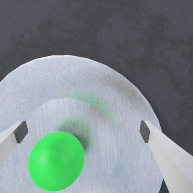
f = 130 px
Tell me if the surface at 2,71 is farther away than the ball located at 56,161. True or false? true
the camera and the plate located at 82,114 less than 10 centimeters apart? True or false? false
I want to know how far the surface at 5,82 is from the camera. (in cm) 15.4
